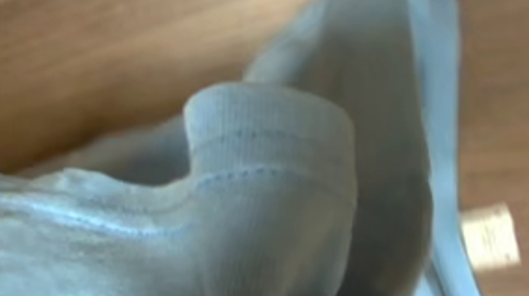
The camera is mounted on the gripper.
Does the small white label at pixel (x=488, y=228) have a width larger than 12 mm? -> Yep
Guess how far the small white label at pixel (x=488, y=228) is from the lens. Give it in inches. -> About 11.2 in from the camera.
